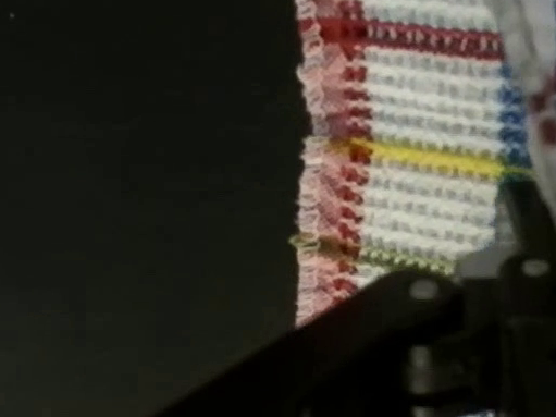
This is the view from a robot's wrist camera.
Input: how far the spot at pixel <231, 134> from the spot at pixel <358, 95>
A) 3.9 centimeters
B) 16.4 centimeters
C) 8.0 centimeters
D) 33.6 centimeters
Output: A) 3.9 centimeters
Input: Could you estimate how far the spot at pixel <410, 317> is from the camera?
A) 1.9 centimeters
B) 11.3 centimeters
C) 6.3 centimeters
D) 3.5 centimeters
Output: B) 11.3 centimeters
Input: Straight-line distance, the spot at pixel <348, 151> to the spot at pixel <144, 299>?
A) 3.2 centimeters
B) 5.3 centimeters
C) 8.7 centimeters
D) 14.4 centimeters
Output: C) 8.7 centimeters
